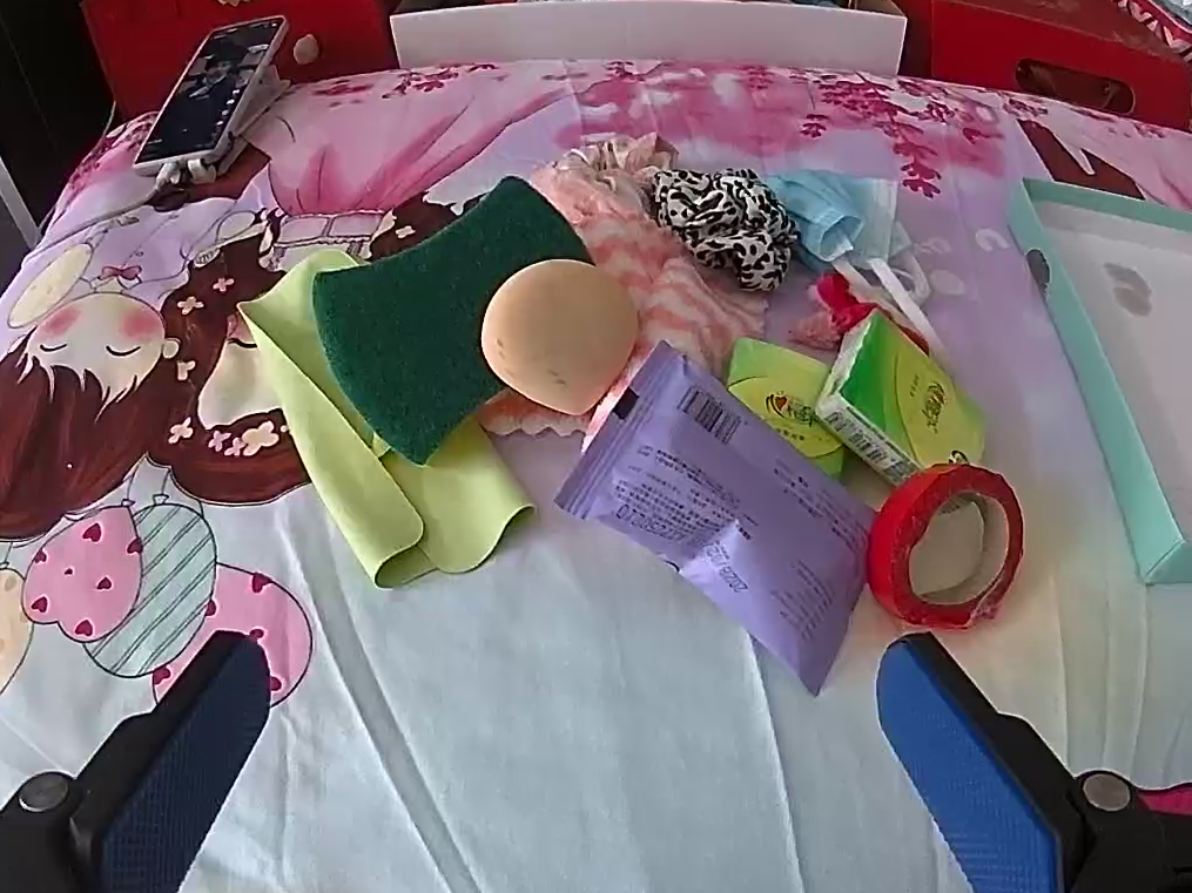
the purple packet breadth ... 52 mm
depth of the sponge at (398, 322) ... 241 mm
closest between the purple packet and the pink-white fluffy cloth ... The purple packet
